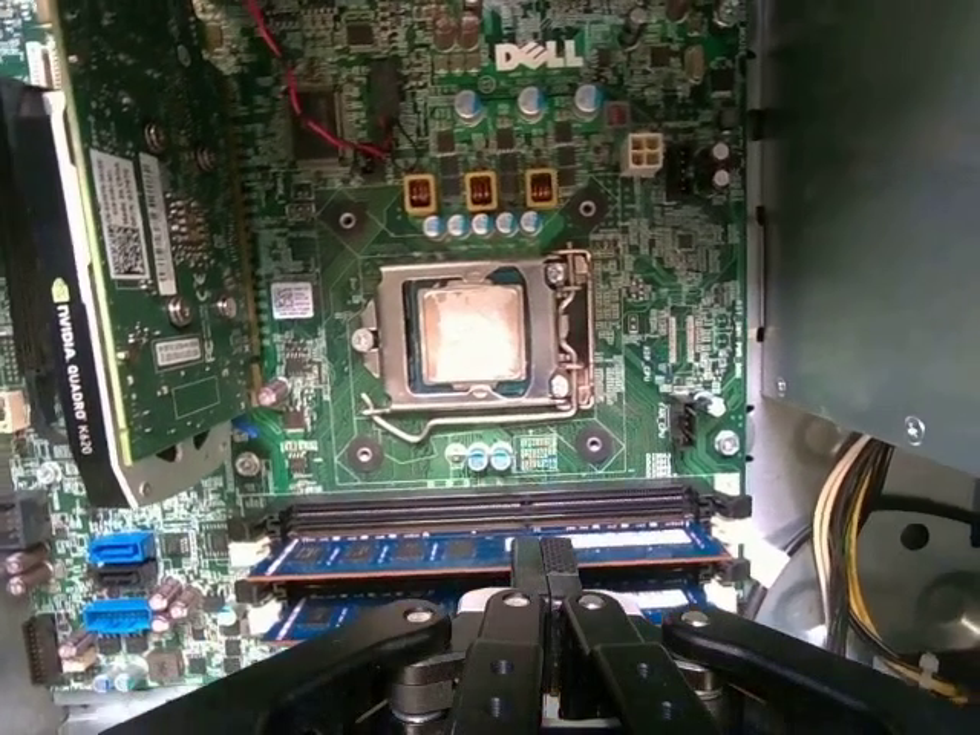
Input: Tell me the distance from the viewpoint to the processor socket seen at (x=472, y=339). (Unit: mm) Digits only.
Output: 190
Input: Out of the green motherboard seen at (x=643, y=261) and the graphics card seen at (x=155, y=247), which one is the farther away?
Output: green motherboard
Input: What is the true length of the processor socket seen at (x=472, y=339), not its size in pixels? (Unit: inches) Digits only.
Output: 2.9
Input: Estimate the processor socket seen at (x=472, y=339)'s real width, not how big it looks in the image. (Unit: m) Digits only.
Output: 0.051
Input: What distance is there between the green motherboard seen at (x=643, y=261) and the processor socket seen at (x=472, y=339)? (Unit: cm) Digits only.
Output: 6.0
